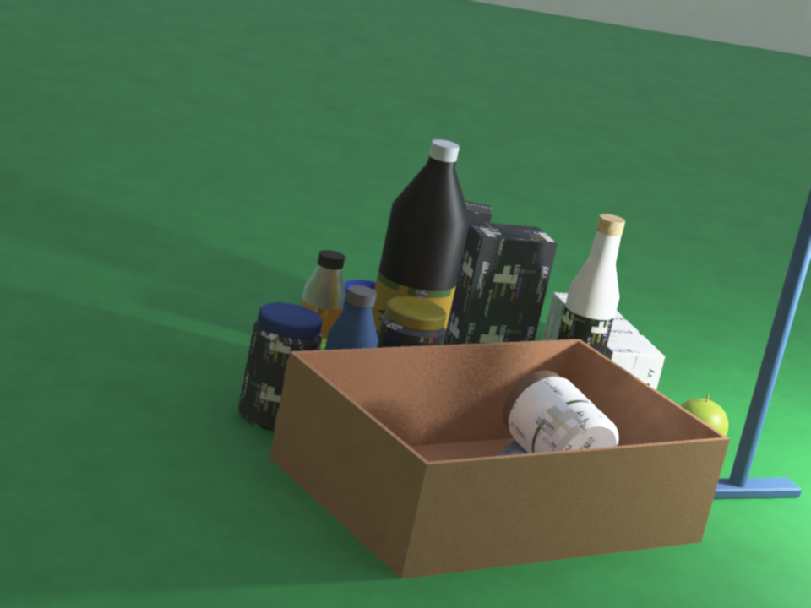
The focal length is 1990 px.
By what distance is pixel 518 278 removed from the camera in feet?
7.84

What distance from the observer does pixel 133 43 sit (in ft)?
12.00

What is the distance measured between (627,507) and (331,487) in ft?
0.98

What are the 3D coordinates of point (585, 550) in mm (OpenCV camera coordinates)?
(181, 247, 1993)

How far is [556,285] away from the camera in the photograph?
9.214ft

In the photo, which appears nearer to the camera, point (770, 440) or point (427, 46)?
point (770, 440)

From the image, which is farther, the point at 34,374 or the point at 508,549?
the point at 34,374

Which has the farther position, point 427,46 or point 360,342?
point 427,46

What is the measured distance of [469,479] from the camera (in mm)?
1868

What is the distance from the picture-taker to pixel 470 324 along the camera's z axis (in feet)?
7.85

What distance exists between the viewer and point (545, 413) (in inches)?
81.05

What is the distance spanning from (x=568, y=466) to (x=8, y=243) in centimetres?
91.2

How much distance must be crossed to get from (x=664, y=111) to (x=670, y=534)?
6.807 ft

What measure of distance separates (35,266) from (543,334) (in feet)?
2.14

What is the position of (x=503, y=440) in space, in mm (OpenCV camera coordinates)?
(109, 153, 2229)

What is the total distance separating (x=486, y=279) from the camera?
7.797ft

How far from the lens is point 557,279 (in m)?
2.84

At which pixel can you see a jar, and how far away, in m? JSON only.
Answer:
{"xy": [273, 358], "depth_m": 2.101}
